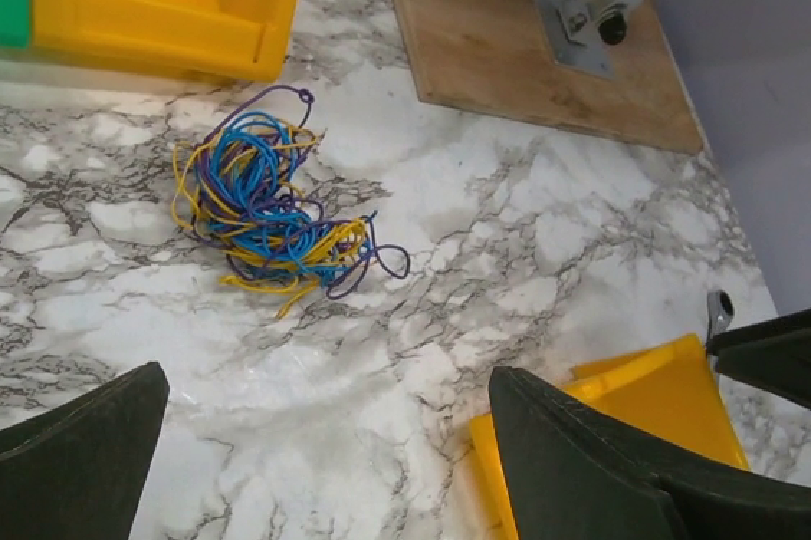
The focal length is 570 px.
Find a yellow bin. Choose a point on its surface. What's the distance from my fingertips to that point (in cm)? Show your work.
Where the fingertips would meet: pixel (330, 382), depth ≈ 14.9 cm
Yellow bin: pixel (204, 16), depth ≈ 26.9 cm
Forward = object depth - fingertip depth = 26.9 - 14.9 = 12.0 cm
Right of the fingertips ≈ -6.6 cm
Down from the fingertips ≈ -16.1 cm
Straight-line distance = √(forward² + right² + down²) = √(12.0² + (-6.6)² + (-16.1)²) = 21.1 cm
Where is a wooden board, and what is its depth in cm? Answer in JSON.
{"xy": [480, 56], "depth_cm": 45.1}
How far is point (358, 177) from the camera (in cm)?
35.8
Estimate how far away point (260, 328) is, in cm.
29.1
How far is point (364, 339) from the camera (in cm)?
32.5
